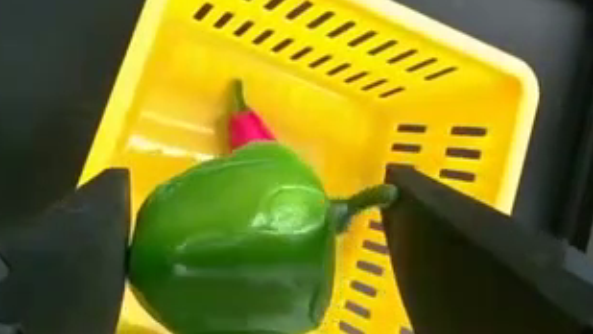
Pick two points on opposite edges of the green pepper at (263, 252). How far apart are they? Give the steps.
Actual span ≈ 3.4 cm
Endpoints: (142, 207), (333, 279)
Span in pixels = √((333 − 142)² + (279 − 207)²) = 204 px
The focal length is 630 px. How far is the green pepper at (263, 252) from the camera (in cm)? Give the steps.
Depth = focal length × actual span / span in pixels = 630 × 3.4 / 204 = 10.5 cm
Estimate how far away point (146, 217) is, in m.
0.11
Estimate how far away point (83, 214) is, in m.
0.09
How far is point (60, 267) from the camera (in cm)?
7.1
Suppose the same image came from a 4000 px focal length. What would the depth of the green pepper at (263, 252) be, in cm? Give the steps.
Depth = focal length × actual span / span in pixels = 4000 × 3.4 / 204 = 66.7 cm
